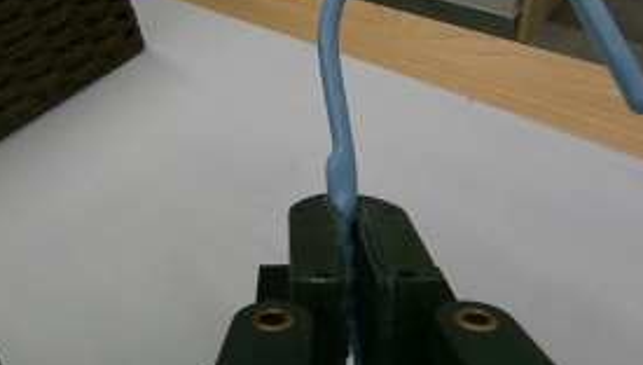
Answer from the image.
Operator: is the camera less than 13 centimeters away from the point at (588, 193)
Yes or no?
Robot: no
Operator: Which is the far one, the point at (602, 113) or the point at (111, 288)?
Robot: the point at (602, 113)
Operator: How far away from the viewer does the point at (323, 256) sit? Give it in cm.
Robot: 8 centimeters
